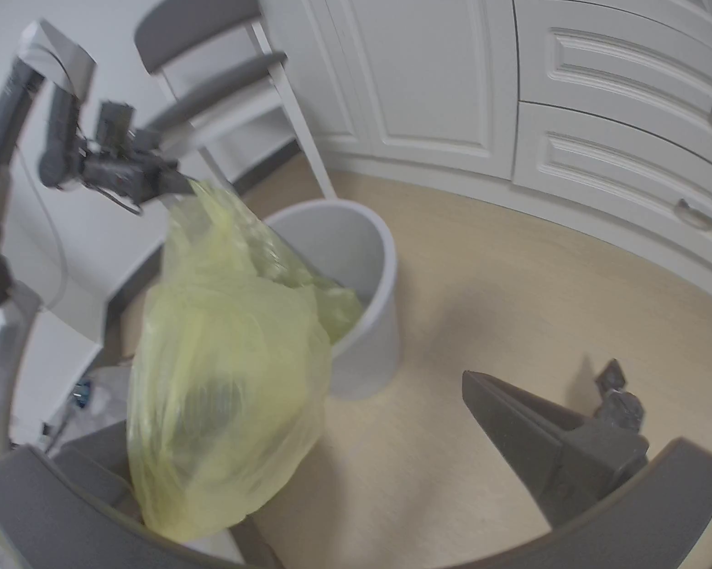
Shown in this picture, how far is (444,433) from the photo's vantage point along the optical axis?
12.13 inches

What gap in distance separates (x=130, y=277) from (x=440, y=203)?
3.904ft

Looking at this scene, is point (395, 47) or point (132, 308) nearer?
point (395, 47)

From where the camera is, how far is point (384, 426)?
33.8cm

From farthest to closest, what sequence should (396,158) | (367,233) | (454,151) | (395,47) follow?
(396,158), (454,151), (395,47), (367,233)

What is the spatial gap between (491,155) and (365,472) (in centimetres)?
63.1

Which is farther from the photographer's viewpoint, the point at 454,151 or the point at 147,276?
the point at 147,276

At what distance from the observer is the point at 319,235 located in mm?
325

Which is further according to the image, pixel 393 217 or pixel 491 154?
pixel 393 217

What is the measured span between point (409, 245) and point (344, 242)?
263 millimetres

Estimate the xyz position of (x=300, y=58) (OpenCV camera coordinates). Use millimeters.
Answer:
(-159, -648, 491)

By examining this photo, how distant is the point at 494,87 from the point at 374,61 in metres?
0.278

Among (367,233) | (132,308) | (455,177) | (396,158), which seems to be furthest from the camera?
(132,308)

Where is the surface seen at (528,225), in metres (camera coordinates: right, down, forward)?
(0.399, -0.127, 0.464)

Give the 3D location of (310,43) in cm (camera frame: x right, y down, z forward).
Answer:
(-11.9, -63.5, 43.3)

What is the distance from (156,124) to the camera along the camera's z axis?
27.5cm

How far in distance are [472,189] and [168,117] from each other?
68.0 cm

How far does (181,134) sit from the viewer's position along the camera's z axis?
12.66 inches

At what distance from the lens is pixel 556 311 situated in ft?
1.139

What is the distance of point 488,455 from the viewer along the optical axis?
0.888 feet

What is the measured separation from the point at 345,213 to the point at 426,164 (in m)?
0.424

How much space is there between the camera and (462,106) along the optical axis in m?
0.380

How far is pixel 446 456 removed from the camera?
0.947 feet
